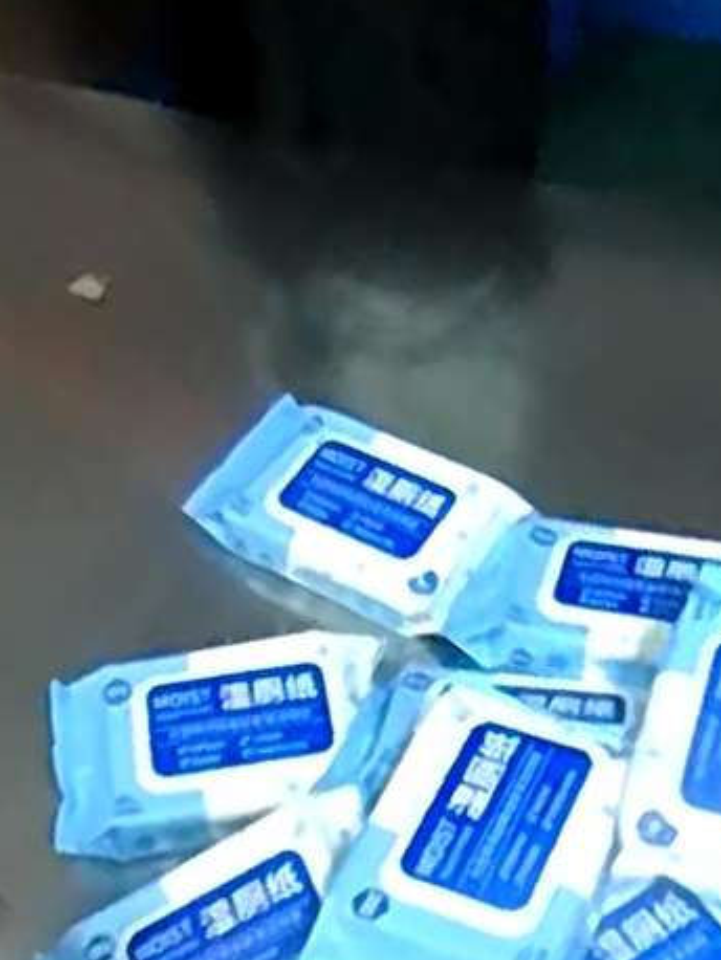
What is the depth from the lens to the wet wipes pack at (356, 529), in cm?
88.9
